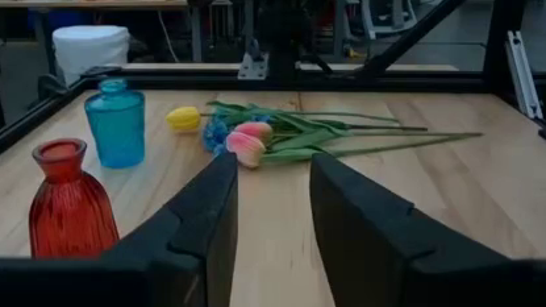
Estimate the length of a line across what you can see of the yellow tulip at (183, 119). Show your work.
Physical size ≈ 4.7 cm
Endpoints: (166, 119), (200, 119)
Size in the image = 200 - 166 = 34 px
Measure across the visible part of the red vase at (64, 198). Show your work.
Physical size ≈ 5.2 cm
Endpoints: (34, 198), (108, 198)
Size in the image = 108 - 34 = 74 px
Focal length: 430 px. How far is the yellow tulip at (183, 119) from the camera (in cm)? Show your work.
Depth = focal length * physical size / size in the image = 430 * 4.7 / 34 = 59.4 cm
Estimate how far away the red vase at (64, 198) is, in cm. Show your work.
Depth = focal length * physical size / size in the image = 430 * 5.2 / 74 = 30.2 cm
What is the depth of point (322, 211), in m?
0.093
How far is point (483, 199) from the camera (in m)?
0.428
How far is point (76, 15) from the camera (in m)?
3.008
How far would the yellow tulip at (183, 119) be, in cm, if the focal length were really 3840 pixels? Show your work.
Depth = focal length * physical size / size in the image = 3840 * 4.7 / 34 = 530.8 cm
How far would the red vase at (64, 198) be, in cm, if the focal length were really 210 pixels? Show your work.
Depth = focal length * physical size / size in the image = 210 * 5.2 / 74 = 14.8 cm
